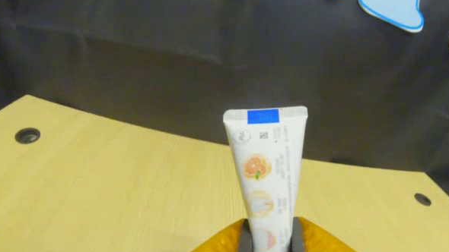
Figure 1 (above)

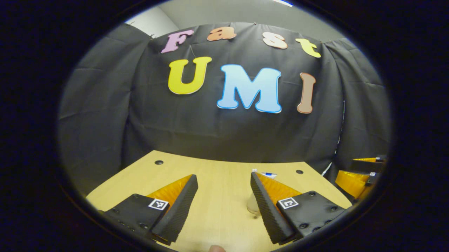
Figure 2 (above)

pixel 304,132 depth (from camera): 575 millimetres
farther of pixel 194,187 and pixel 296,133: pixel 296,133
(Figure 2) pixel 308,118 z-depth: 542 millimetres
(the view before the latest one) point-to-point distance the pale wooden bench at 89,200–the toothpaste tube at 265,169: 301 millimetres
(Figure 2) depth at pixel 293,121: 587 millimetres
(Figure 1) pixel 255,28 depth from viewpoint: 380 millimetres
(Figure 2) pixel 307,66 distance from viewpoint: 464 millimetres
